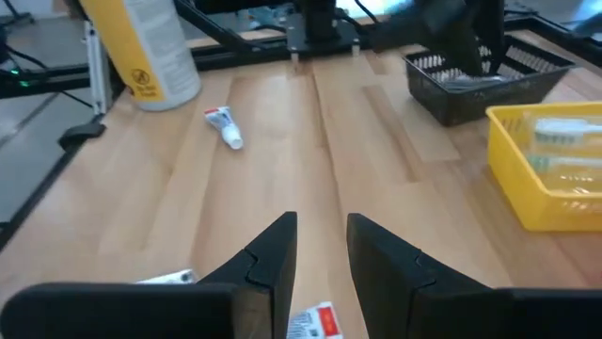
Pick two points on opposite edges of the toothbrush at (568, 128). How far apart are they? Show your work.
Real size ≈ 2.2 cm
Endpoints: (568, 119), (568, 144)
Size in pixels = 144 - 119 = 25 px
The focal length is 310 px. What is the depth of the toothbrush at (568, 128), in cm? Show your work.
Depth = focal length · real size / size in pixels = 310 · 2.2 / 25 = 27.3 cm
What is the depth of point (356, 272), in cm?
9.4
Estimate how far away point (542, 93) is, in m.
0.347
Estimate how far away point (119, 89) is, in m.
0.521
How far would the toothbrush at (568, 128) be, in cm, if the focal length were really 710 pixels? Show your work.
Depth = focal length · real size / size in pixels = 710 · 2.2 / 25 = 62.5 cm
